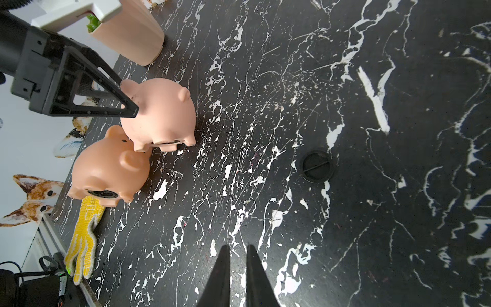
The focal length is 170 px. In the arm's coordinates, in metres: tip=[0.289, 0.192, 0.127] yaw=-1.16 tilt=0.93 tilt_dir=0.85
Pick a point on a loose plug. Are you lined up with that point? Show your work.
Loose plug: at (315, 166)
Going straight down, the gripper lands at: (290, 239)
Gap right in the image ≈ 0.035 m
Gap up in the image ≈ 0.071 m
Image right, in the arm's axes = (cos(yaw), sin(yaw)) = (cos(-1.16), sin(-1.16)) = (0.399, -0.917)
Image up, in the arm's axes = (-sin(yaw), cos(yaw)) = (0.917, 0.399)
Move = gap right × image right + gap up × image up = 0.035 × (0.399, -0.917) + 0.071 × (0.917, 0.399) = (0.079, -0.004) m
New position = tip + move = (0.289, 0.192) + (0.079, -0.004) = (0.368, 0.188) m
Distance to move = √(0.079² + (-0.004)²) = 0.079 m
Lined up (within 0.02 m)? 0.079 ≥ 0.02, so no
